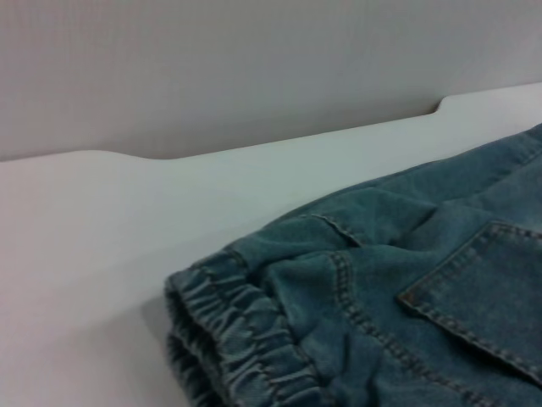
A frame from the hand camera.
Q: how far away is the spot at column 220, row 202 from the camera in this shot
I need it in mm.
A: About 350 millimeters.
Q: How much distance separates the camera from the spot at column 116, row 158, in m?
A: About 0.358 meters.
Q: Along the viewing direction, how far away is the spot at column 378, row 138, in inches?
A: About 18.6 inches.
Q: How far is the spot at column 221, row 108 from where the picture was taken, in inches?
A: About 15.9 inches.
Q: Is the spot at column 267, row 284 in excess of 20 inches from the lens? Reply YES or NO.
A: NO.
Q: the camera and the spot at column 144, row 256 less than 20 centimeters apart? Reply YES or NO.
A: NO.
